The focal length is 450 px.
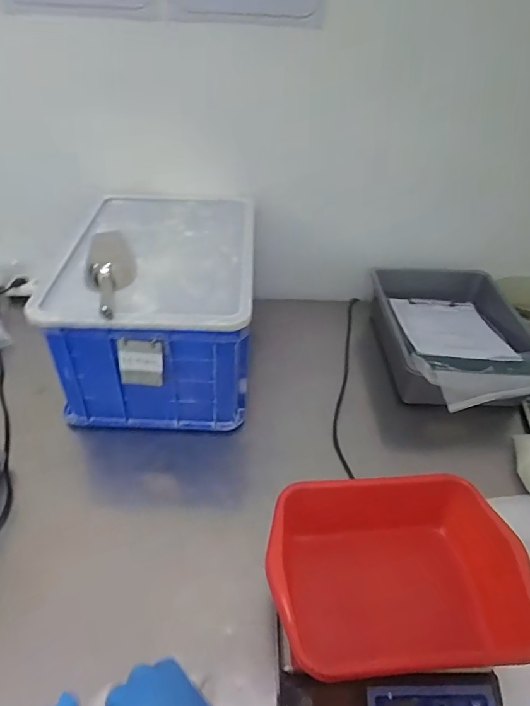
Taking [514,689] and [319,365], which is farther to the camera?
[319,365]

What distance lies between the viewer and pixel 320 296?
1.341 metres

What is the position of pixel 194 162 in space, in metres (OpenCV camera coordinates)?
(-0.192, -0.515, 1.226)

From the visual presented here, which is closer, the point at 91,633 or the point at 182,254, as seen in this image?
the point at 91,633

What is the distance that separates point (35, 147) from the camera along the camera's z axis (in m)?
1.131

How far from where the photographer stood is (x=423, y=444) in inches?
37.21

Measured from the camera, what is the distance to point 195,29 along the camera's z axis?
1.066 meters

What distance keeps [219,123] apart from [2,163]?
54.9 centimetres

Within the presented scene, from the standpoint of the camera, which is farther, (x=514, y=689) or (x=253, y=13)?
(x=253, y=13)

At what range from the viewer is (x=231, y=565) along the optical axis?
2.253ft

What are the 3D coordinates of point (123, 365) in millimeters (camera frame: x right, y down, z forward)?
(-238, 21, 764)

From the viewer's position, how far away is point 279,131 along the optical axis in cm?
112.3

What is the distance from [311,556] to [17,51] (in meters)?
1.236

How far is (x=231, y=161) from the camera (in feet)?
3.950

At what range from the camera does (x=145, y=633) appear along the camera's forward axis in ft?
2.123

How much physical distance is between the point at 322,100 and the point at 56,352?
80.5cm

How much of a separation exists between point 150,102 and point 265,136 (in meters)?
0.315

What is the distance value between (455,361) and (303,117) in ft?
2.213

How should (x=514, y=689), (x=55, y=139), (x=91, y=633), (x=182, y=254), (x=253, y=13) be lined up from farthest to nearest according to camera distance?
(x=55, y=139) → (x=253, y=13) → (x=182, y=254) → (x=91, y=633) → (x=514, y=689)

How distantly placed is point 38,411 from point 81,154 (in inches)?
26.63

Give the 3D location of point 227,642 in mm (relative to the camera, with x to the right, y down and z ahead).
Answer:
(-51, 397, 620)

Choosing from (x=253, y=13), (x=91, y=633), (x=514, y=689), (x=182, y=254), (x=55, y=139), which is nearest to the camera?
(x=514, y=689)

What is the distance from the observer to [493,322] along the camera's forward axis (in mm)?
1034
